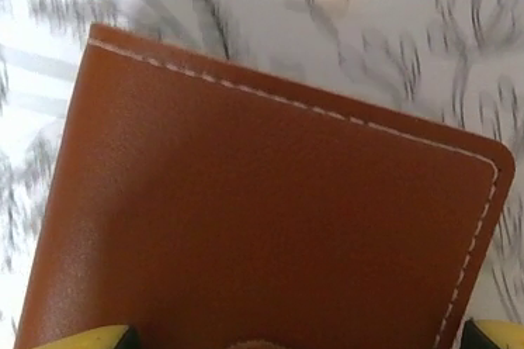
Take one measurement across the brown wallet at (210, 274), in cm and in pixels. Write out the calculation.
True size ≈ 7.0 cm
Endpoints: (42, 231), (454, 336)
Apparent size = √((454 − 42)² + (336 − 231)²) = 425 px
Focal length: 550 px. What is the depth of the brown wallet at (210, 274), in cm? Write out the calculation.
Depth = focal length × true size / apparent size = 550 × 7.0 / 425 = 9.1 cm
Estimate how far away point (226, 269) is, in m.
0.088
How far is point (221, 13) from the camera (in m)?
0.104
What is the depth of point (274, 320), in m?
0.089
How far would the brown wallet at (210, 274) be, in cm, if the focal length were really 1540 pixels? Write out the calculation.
Depth = focal length × true size / apparent size = 1540 × 7.0 / 425 = 25.4 cm
